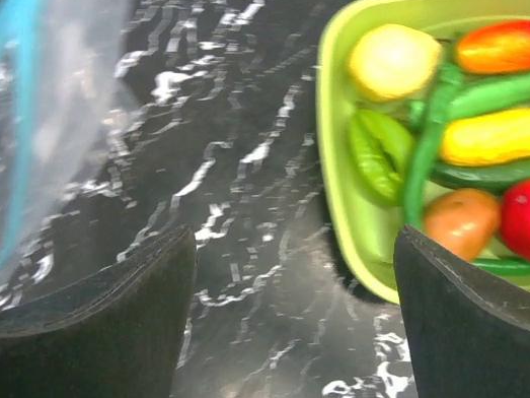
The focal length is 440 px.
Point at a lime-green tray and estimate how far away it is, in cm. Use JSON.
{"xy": [335, 161], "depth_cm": 36.6}
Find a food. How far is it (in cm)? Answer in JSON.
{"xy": [497, 136], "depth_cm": 40.2}
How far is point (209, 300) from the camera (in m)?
0.410
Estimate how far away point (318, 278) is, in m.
0.413
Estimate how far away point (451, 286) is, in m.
0.092
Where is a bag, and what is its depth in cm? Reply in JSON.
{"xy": [42, 102], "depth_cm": 46.2}
